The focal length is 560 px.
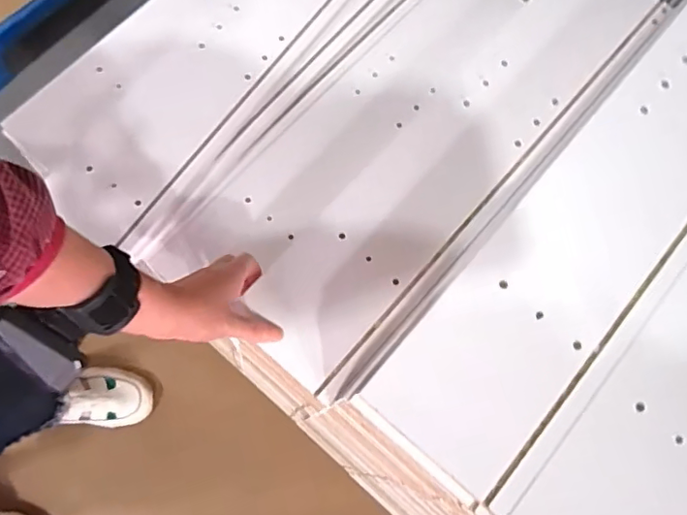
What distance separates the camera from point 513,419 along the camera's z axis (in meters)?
0.37

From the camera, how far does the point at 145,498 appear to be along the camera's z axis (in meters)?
0.86

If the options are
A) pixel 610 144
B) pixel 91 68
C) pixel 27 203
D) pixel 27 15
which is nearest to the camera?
pixel 27 203

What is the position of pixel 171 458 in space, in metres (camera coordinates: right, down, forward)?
(-0.286, 0.334, 0.884)

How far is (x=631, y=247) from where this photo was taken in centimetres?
41.7

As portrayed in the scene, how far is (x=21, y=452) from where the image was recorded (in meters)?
0.85

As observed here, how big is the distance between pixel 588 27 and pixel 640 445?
43.3 cm

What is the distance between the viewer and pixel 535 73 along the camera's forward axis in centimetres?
58.5

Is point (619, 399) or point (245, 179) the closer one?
point (619, 399)

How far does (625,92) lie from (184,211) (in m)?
0.42

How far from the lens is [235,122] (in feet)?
2.04

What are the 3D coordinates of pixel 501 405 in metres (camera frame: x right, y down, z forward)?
(0.105, 0.101, 0.371)

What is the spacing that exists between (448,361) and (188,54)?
0.47 meters

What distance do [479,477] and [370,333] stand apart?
0.16 meters

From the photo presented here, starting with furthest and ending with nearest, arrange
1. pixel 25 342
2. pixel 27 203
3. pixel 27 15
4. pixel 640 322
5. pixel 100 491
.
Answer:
pixel 27 15
pixel 100 491
pixel 640 322
pixel 25 342
pixel 27 203

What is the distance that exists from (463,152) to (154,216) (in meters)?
0.32

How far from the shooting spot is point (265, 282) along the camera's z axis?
1.608ft

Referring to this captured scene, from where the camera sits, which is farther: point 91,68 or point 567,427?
point 91,68

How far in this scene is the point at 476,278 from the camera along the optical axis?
392mm

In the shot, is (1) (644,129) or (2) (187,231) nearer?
(1) (644,129)

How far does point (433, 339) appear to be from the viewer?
1.254 feet

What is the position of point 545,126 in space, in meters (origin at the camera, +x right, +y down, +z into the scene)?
(0.196, -0.126, 0.566)

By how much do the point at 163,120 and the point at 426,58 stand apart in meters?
0.32
